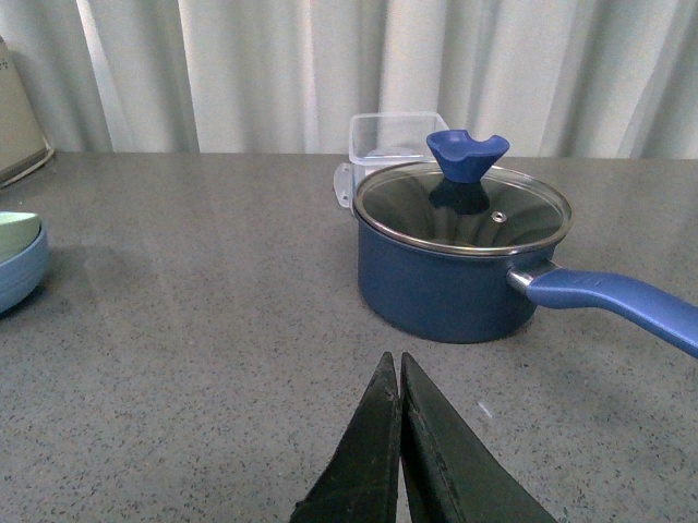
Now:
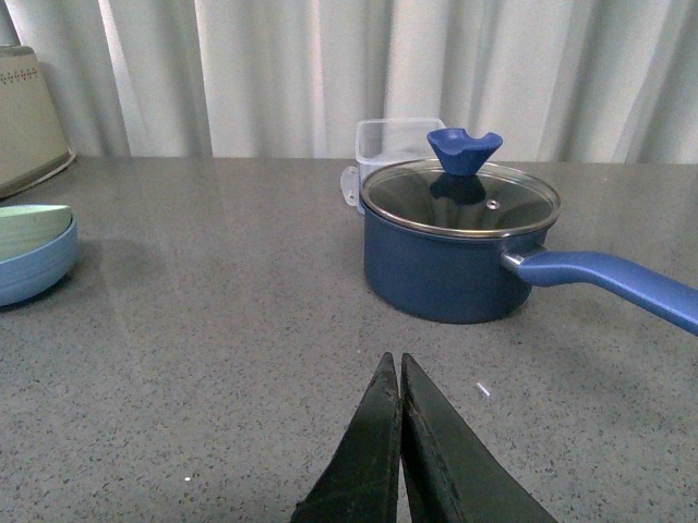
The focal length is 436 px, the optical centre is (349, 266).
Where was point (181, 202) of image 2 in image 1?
[165, 203]
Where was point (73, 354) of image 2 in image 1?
[40, 382]
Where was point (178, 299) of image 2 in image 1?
[157, 315]
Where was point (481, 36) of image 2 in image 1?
[481, 25]
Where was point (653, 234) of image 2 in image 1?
[663, 239]
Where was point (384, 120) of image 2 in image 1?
[379, 114]
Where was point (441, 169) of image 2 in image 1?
[440, 172]
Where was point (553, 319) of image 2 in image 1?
[561, 337]
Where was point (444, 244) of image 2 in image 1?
[445, 261]
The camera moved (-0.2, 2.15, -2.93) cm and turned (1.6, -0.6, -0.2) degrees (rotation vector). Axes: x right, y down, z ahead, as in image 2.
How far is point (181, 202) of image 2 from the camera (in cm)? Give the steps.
In image 1: (165, 203)
Lens distortion: small
With the camera's turn undone = (165, 203) rotated by (-1.6, 0.6, 0.2) degrees = (171, 215)
Parallax in y = 215 − 202 = 13 px
Pixels from centre = 215 − 266 = -51 px
Depth = (focal length × move down − pixels from centre × move ahead) ÷ parallax = (436 × 2.15 − (-51) × (-2.93)) ÷ 13 = (937.4 − 149.43) ÷ 13 = 787.97 ÷ 13 = 60.6 cm
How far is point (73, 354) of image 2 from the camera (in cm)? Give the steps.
In image 1: (40, 382)
Lens distortion: small
With the camera's turn undone = (40, 382) rotated by (-1.6, 0.6, 0.2) degrees = (44, 393)
Parallax in y = 393 − 354 = 39 px
Pixels from centre = 393 − 266 = 127 px
Depth = (focal length × move down − pixels from centre × move ahead) ÷ parallax = (436 × 2.15 − 127 × (-2.93)) ÷ 39 = (937.4 − (-372.11)) ÷ 39 = 1309.51 ÷ 39 = 33.6 cm
